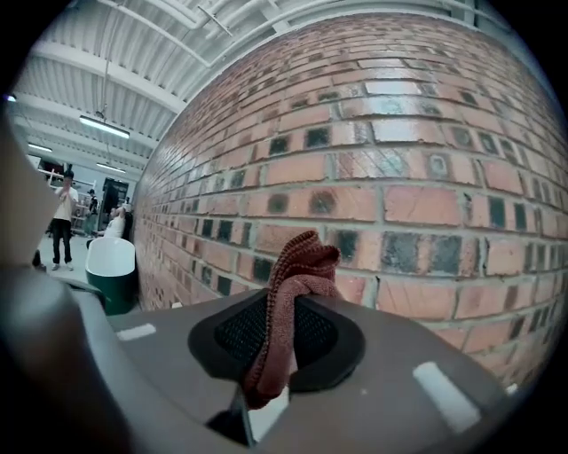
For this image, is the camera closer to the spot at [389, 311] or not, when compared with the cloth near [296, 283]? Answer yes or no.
no
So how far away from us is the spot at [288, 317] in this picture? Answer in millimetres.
about 88 mm
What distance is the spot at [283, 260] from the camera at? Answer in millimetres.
about 105 mm
